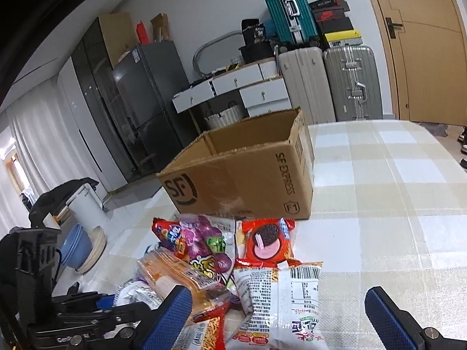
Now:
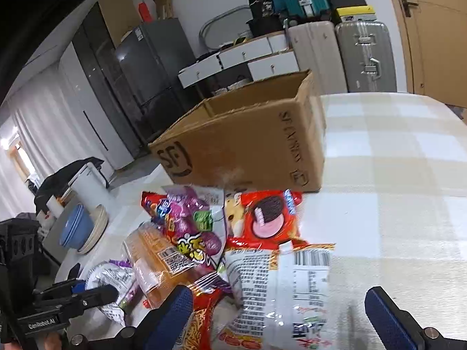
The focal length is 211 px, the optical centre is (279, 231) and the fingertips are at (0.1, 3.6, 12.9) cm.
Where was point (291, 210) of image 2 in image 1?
[286, 236]
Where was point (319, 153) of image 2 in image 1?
[308, 184]
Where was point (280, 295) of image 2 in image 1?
[281, 301]
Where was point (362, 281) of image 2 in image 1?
[346, 289]
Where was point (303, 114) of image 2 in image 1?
[295, 154]
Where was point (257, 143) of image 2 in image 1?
[256, 178]
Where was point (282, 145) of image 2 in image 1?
[278, 181]
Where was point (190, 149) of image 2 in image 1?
[196, 181]
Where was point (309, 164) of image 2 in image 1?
[300, 195]
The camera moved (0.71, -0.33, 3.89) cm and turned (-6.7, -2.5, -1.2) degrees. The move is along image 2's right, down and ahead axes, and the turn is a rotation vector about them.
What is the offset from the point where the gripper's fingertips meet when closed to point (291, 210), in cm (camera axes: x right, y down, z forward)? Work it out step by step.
Same point in image 1: (286, 236)
Lens distortion: small
With the camera's turn undone = (286, 236) rotated by (6.7, 2.5, 1.2) degrees = (295, 211)
Disparity in x = 295 - 291 = 4 px, too small to triangulate
Depth ~ 19.8 cm
Right of the camera = (x - centre x) * depth / focal length = (291 - 279) * 19.8 / 211 = 1.1 cm
Down from the camera = (y - centre y) * depth / focal length = (210 - 231) * 19.8 / 211 = -2.0 cm
From the fingertips = (right, down, depth) - fingertips = (1.1, -2.0, 19.8) - (0.1, 3.6, 12.9) = (1.0, -5.6, 6.9) cm
Between the fingers? no
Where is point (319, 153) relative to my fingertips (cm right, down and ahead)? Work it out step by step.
Same point in image 1: (308, 184)
Lens distortion: small
With the camera's turn undone = (308, 184) rotated by (6.7, 2.5, 1.2) degrees = (320, 158)
Disparity in y = 158 - 153 = 5 px, too small to triangulate
Depth ~ 24.2 cm
Right of the camera ~ 5.0 cm
Down from the camera ~ -9.6 cm
From the fingertips = (right, down, depth) - fingertips = (5.0, -9.6, 24.2) - (0.1, 3.6, 12.9) = (4.9, -13.2, 11.3) cm
Between the fingers? no
